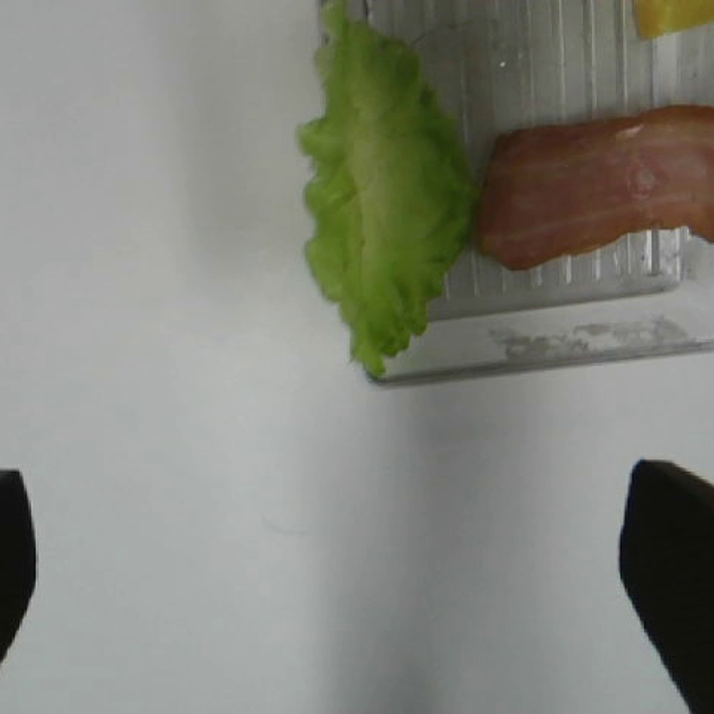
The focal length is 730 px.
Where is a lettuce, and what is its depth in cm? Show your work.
Pixel: (387, 194)
Endpoints: (377, 32), (398, 354)
Span in the image = sqrt((398 - 377)^2 + (354 - 32)^2) = 323 px
Physical span: about 10.9 cm
Depth = focal length * physical span / span in the image = 730 * 10.9 / 323 = 24.6 cm
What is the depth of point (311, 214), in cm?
26.9
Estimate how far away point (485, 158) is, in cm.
26.2
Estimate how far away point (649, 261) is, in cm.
27.1
